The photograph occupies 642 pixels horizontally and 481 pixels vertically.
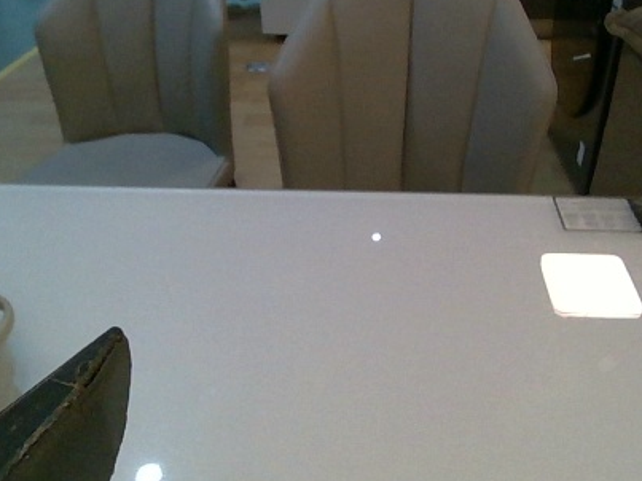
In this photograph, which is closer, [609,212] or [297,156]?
[609,212]

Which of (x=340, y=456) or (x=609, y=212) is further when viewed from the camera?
(x=609, y=212)

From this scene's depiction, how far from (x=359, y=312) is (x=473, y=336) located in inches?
4.55

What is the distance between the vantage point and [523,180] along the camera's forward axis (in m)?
1.017

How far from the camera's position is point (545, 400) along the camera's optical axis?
547 millimetres

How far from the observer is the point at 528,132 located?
3.198 feet

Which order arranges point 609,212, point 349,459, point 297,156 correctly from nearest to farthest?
point 349,459, point 609,212, point 297,156

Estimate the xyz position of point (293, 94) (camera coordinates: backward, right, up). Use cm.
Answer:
(-99.1, -4.3, 23.0)

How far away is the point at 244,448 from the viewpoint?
51.1 centimetres

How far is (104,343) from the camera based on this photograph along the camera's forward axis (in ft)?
0.311

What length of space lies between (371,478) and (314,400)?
0.297 ft

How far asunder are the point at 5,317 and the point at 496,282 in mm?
469

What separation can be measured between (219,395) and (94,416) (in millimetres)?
488

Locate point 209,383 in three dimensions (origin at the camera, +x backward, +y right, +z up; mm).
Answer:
(-572, -99, -126)

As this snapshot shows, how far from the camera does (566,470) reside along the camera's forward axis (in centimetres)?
48.8

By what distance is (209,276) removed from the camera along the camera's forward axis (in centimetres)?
70.1

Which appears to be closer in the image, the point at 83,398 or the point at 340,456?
the point at 83,398

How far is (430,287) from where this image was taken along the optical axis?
0.678m

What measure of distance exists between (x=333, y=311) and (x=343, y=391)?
0.108 m

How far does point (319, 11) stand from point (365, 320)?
56.1 cm

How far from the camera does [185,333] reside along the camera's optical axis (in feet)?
2.057

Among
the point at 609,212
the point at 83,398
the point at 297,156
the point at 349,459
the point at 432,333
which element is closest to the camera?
the point at 83,398

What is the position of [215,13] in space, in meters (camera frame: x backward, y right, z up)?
(-1.271, -0.213, 0.461)
